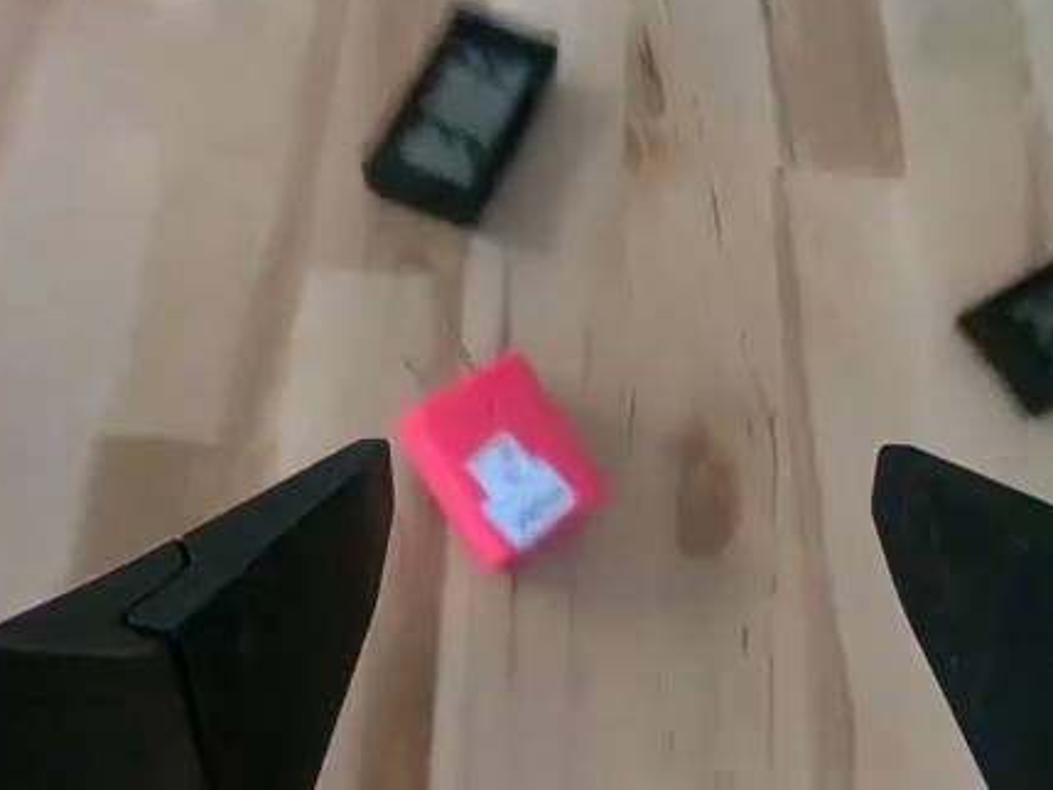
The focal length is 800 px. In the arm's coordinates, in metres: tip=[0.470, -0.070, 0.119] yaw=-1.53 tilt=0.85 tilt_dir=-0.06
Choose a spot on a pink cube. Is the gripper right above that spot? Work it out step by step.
Pink cube: at (504, 460)
Spot straight below the gripper: (564, 617)
Offset right in the picture ≈ -0.017 m
Offset up in the picture ≈ 0.026 m
Picture right, in the arm's axes = (cos(yaw), sin(yaw)) = (cos(-1.53), sin(-1.53)) = (0.041, -0.999)
Picture up, in the arm's axes = (-sin(yaw), cos(yaw)) = (0.999, 0.041)
Move = offset right × picture right + offset up × picture up = -0.017 × (0.041, -0.999) + 0.026 × (0.999, 0.041) = (0.025, 0.018) m
Goal = tip + move = (0.470, -0.070) + (0.025, 0.018) = (0.495, -0.052) m
Distance to move = √(0.025² + 0.018²) = 0.031 m
Lined up (within 0.02 m)? 0.031 ≥ 0.02, so no
